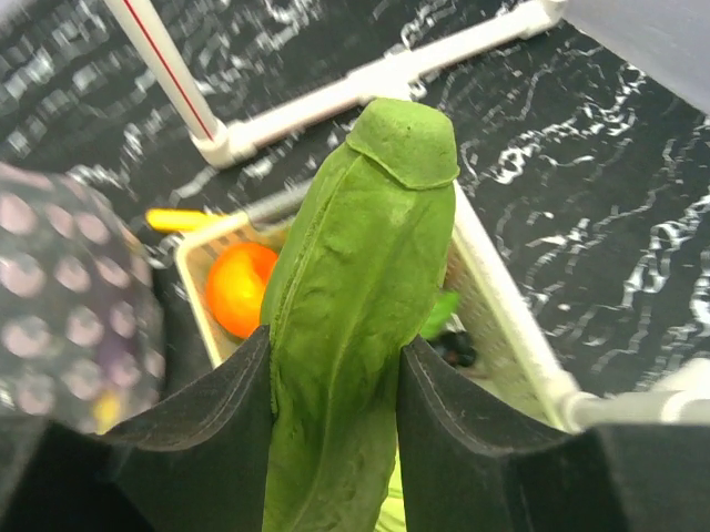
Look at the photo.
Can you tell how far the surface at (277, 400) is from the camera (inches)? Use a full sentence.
From the viewpoint of this photo, the surface at (277, 400) is 4.9 in away.
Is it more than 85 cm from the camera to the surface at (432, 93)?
Nope
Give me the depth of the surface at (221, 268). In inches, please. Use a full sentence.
The distance between the lens and the surface at (221, 268) is 15.3 in.
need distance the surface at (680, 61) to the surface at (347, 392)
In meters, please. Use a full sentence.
The actual distance between the surface at (680, 61) and the surface at (347, 392) is close to 0.534 m.
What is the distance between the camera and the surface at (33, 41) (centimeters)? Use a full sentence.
The distance from the camera to the surface at (33, 41) is 55.6 cm.
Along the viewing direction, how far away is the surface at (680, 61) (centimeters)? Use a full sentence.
Measured from the camera, the surface at (680, 61) is 48.1 cm away.
